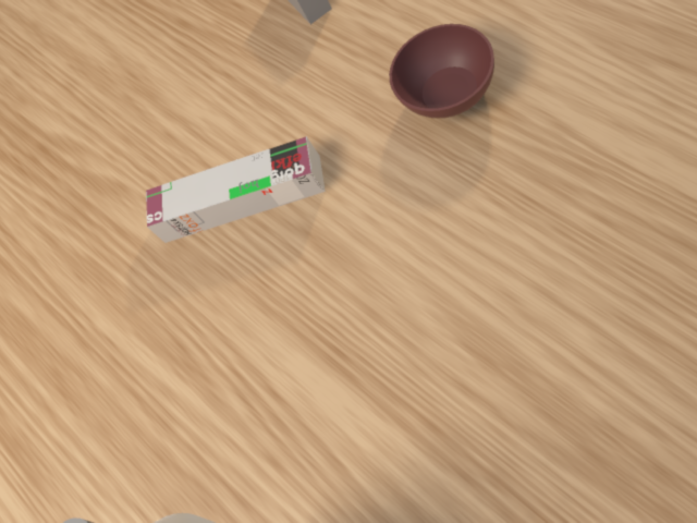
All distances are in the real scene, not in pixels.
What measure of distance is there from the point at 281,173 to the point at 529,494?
40.8 cm

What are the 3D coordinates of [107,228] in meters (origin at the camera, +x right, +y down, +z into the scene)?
(-0.280, -0.039, 0.990)

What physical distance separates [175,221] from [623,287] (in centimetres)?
46.9

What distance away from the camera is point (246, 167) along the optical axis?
2.978ft

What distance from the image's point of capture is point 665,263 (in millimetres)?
748

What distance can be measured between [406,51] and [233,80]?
235 mm

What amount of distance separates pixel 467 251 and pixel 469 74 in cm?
21.2

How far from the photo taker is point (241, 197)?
89.6cm

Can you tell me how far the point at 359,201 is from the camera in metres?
0.889

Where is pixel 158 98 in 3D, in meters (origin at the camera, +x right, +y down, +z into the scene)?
(-0.236, -0.202, 1.058)

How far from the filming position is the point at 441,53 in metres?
0.919

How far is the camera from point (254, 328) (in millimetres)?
863

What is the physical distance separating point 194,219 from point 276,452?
10.84 inches

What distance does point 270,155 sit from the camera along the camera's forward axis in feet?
2.966

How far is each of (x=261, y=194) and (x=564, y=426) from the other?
39.3cm

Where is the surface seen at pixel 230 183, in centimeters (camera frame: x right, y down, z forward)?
(-12.6, -8.3, 90.5)

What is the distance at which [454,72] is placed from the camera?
91.7cm

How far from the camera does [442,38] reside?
0.910 m
